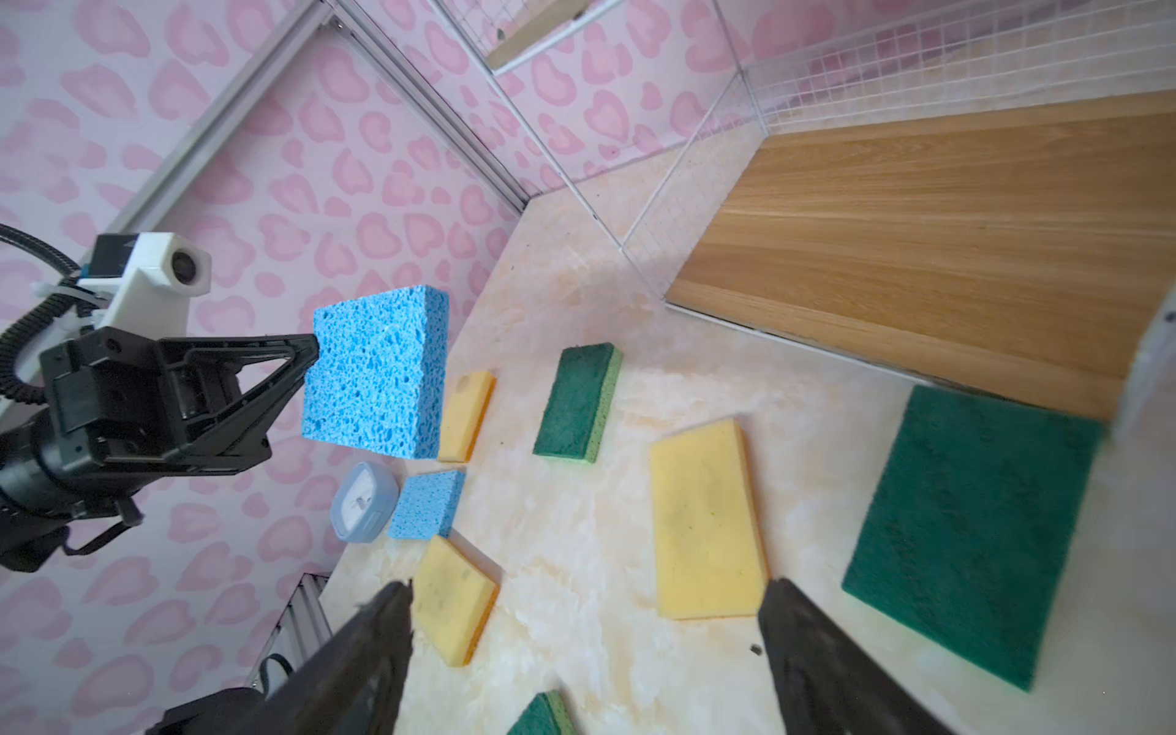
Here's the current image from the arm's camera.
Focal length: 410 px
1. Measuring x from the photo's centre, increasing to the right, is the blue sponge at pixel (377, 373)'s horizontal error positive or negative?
negative
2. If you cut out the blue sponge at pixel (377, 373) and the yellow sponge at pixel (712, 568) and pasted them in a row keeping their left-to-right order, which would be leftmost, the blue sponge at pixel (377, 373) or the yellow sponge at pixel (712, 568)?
the blue sponge
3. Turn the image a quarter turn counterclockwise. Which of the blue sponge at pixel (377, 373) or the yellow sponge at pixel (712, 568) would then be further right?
the yellow sponge
